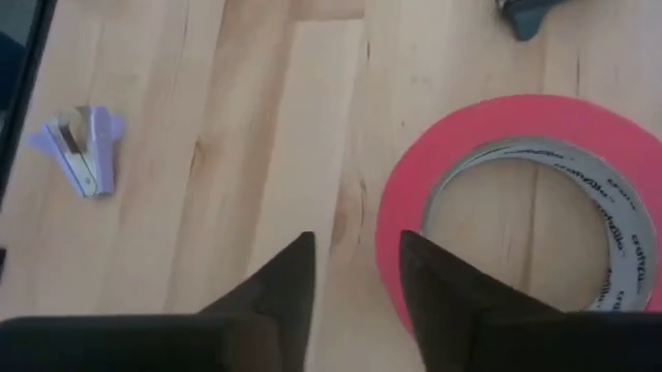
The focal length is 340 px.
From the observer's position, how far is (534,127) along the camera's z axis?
0.436ft

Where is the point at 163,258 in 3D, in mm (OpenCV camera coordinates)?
(-96, 41, 195)

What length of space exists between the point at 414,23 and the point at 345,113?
0.06 m

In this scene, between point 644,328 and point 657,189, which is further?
point 657,189

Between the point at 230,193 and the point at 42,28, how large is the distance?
0.21m

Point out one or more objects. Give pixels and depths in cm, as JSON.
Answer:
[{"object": "red tape roll", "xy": [528, 211], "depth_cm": 15.1}]

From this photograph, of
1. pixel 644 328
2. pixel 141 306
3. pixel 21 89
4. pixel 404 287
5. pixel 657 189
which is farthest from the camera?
pixel 21 89

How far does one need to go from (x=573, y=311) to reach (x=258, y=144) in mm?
171

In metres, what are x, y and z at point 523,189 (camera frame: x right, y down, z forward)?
(0.090, 0.000, 0.153)

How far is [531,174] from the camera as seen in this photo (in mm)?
153

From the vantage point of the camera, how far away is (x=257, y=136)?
0.633 feet

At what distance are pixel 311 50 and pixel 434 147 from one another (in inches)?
3.88

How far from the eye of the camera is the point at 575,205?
0.15 metres

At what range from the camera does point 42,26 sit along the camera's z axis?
0.25 metres

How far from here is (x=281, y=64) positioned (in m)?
0.20

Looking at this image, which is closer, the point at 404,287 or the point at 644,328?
the point at 644,328

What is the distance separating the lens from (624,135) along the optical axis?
4.92 inches

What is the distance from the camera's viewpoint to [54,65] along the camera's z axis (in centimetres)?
24.4
